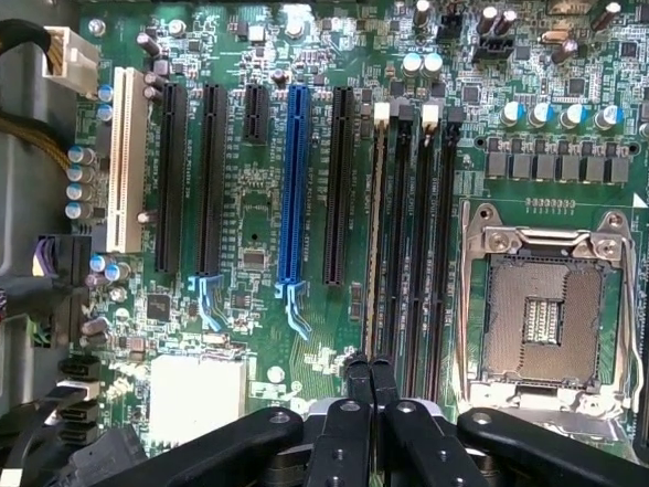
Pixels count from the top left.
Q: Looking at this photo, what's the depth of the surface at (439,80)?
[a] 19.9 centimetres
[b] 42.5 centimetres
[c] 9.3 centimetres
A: [a]
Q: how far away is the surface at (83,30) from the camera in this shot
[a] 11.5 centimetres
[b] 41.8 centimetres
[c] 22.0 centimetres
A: [c]
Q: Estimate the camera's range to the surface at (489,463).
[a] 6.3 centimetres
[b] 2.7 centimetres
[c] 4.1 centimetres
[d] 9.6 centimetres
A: [d]
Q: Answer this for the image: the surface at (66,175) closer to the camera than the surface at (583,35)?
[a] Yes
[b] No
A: [b]
